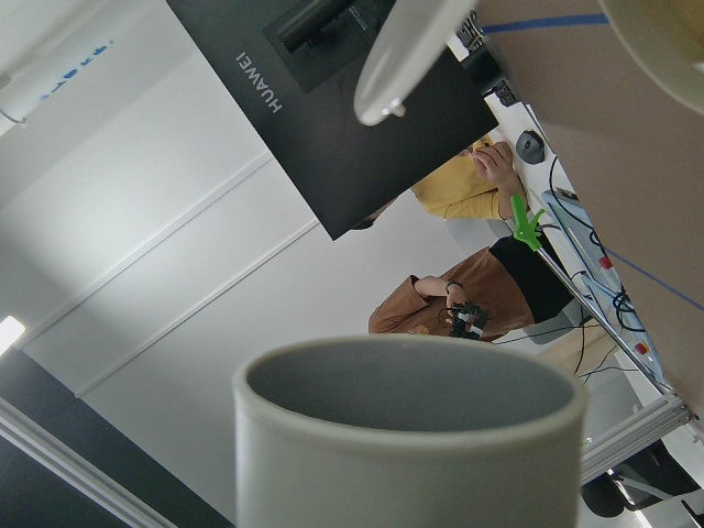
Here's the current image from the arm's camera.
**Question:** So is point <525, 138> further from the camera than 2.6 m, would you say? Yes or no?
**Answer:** no

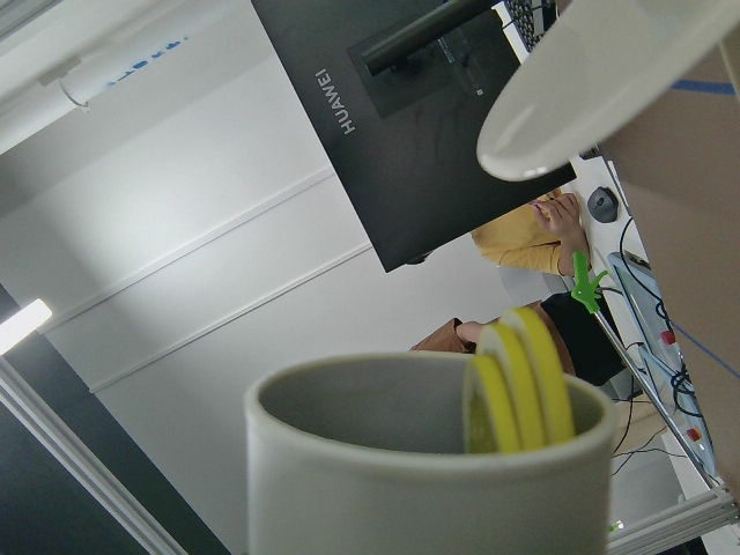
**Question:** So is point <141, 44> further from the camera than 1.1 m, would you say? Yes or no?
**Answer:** yes

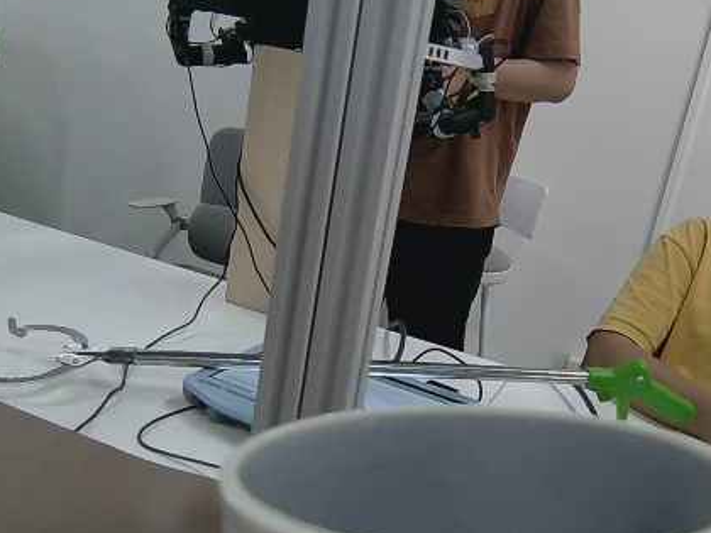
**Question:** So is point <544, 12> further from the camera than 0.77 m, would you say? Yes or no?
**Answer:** yes

